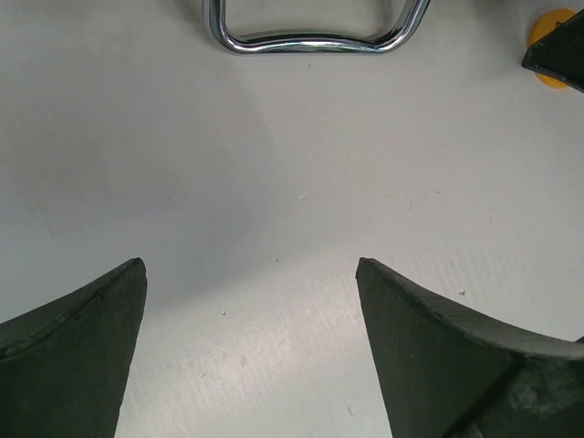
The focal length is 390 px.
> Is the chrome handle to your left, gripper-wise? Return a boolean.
false
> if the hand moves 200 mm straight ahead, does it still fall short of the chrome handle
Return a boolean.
false
